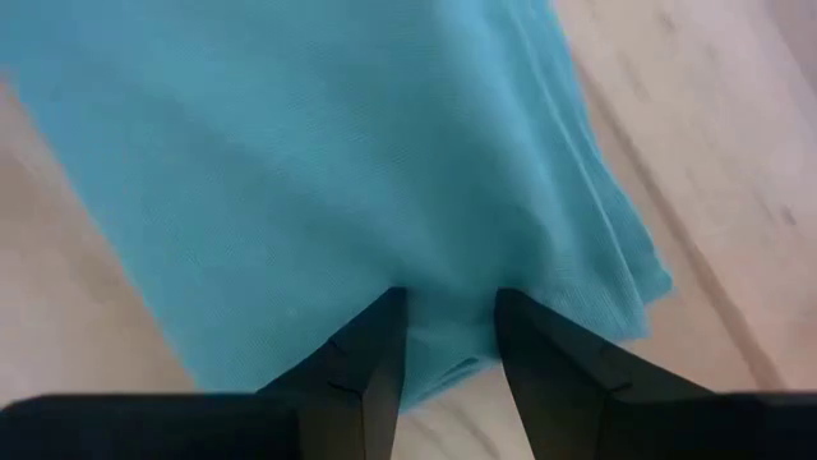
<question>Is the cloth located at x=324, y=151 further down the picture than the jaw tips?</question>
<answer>no</answer>
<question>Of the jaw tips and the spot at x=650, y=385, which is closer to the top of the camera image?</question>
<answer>the jaw tips</answer>
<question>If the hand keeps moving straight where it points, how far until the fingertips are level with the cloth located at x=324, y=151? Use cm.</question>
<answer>0.7</answer>
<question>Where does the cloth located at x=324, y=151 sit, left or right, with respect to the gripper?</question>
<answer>left</answer>
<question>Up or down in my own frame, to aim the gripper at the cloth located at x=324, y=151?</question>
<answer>up</answer>
